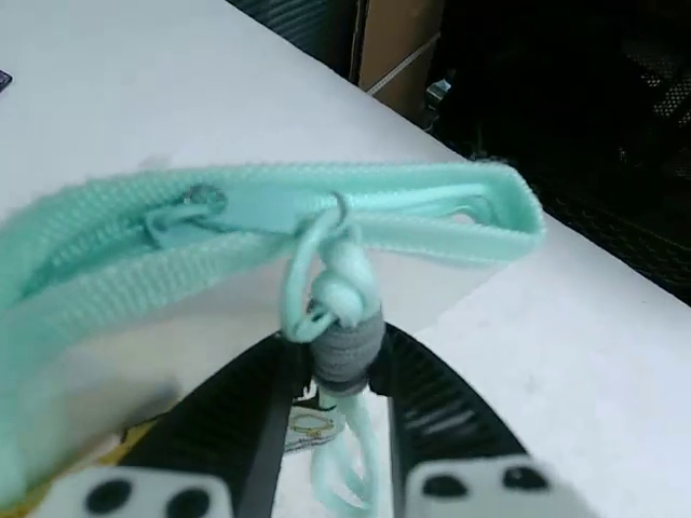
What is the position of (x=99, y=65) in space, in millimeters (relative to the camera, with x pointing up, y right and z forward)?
(178, -236, 448)

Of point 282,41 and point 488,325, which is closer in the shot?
point 488,325

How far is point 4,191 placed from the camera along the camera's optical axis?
13.77 inches

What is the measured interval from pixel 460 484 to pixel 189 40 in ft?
1.717

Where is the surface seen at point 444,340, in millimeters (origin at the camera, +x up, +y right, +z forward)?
(-59, 63, 353)

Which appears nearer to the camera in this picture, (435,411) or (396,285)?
(435,411)

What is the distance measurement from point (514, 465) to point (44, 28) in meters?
0.563

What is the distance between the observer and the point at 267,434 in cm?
9.5

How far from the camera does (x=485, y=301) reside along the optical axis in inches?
14.99

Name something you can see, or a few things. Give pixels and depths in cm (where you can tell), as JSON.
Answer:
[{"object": "brown cardboard box", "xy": [394, 49]}, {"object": "mint-green zip slider", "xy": [178, 219]}, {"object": "grey bead", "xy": [346, 348], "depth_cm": 12.1}, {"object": "small pale tag", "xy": [308, 428]}, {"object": "mint-green zip-pull cord", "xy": [325, 264]}]

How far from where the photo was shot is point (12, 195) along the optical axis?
348 mm

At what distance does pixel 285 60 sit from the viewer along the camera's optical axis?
0.504 metres

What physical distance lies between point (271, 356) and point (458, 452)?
51mm

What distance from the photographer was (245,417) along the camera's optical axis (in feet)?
0.321

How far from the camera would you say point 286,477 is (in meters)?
0.274

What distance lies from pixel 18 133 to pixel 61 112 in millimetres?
37

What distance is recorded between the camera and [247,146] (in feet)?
1.390
